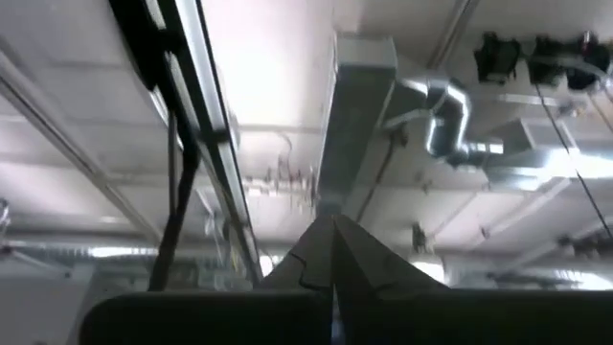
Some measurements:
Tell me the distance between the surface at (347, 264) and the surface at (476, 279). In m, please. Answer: 5.42 metres
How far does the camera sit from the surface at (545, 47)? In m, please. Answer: 1.79 metres
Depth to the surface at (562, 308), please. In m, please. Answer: 0.03 metres
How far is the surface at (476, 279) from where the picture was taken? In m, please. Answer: 4.59 metres
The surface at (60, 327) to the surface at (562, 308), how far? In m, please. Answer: 5.80 metres
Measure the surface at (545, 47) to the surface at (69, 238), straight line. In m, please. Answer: 5.96 metres
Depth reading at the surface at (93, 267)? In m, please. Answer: 4.77 metres
